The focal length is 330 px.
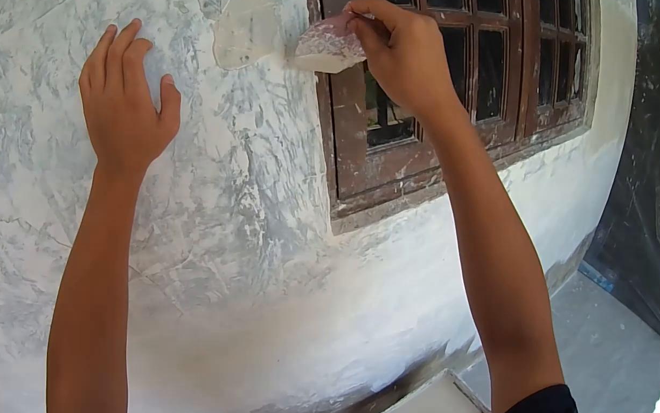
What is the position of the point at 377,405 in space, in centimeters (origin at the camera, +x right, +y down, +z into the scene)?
(19.6, 71.6, 104.3)

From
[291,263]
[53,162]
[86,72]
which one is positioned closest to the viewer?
[86,72]

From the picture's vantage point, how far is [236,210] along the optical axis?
41.0 centimetres

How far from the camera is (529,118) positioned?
705 mm

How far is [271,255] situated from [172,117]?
9.90 inches

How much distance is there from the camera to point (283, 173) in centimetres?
42.0

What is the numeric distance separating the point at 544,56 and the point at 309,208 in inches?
28.87

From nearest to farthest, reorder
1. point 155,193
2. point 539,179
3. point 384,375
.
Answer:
point 155,193 → point 539,179 → point 384,375

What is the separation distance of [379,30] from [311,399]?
0.86 meters

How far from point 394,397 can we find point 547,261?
0.86 meters

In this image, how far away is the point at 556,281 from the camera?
1.60 meters

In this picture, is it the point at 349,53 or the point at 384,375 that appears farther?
the point at 384,375

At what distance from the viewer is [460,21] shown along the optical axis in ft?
1.59

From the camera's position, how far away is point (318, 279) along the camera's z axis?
540mm

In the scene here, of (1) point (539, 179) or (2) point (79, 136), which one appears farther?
(1) point (539, 179)

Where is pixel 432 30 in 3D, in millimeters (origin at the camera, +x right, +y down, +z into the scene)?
(95, -151, 251)

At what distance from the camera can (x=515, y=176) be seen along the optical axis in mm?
717

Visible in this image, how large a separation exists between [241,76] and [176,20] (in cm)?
9.8

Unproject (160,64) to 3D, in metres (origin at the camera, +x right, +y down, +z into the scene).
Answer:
(-0.169, -0.148, 0.286)

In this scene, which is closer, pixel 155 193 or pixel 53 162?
pixel 53 162

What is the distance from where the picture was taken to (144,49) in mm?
239

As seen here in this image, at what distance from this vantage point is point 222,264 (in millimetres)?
440

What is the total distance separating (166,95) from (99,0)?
129 mm
